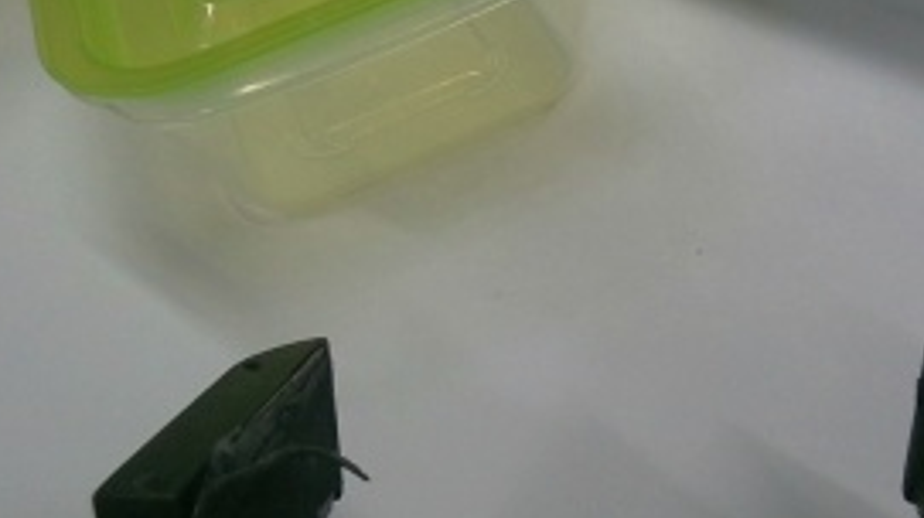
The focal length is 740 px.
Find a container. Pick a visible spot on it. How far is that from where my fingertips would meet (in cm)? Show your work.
Where the fingertips would meet: at (616, 380), depth ~ 11.2 cm
Container: at (325, 52), depth ~ 12.2 cm
Forward = object depth - fingertip depth = 12.2 - 11.2 = 1.0 cm
Right of the fingertips ~ -4.7 cm
Down from the fingertips ~ -5.4 cm
Straight-line distance = sqrt(forward**2 + right**2 + down**2) = sqrt(1.0**2 + (-4.7)**2 + (-5.4)**2) = 7.2 cm
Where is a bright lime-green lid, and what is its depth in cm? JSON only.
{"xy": [124, 18], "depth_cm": 13.8}
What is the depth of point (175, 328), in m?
0.155
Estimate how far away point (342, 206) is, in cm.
16.6
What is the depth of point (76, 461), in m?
0.143
